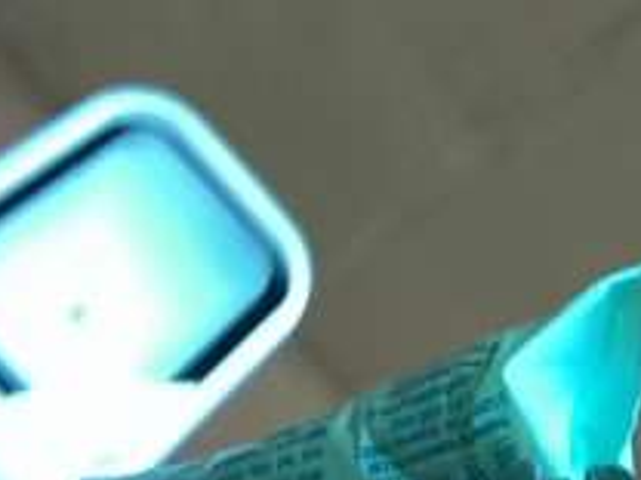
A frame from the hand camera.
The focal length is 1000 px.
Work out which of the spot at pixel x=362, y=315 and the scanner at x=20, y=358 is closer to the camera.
The scanner at x=20, y=358.
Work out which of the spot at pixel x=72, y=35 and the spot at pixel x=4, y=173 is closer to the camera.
The spot at pixel x=4, y=173.
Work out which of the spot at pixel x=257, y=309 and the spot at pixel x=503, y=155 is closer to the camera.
The spot at pixel x=257, y=309.
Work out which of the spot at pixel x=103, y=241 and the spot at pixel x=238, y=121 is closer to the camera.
The spot at pixel x=103, y=241.
